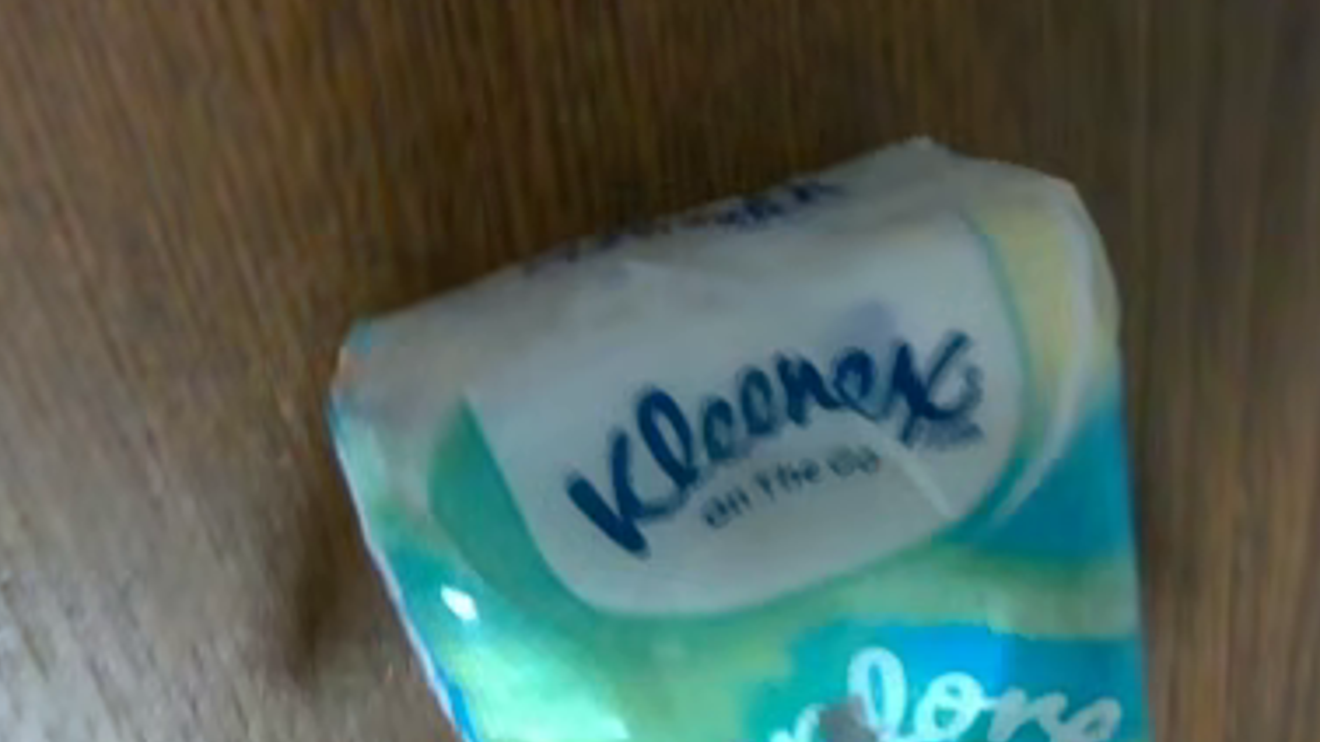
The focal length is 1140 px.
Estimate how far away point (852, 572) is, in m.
0.078
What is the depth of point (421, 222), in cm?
9.4
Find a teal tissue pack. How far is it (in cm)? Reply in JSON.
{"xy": [730, 446], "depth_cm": 7.4}
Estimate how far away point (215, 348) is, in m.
0.095
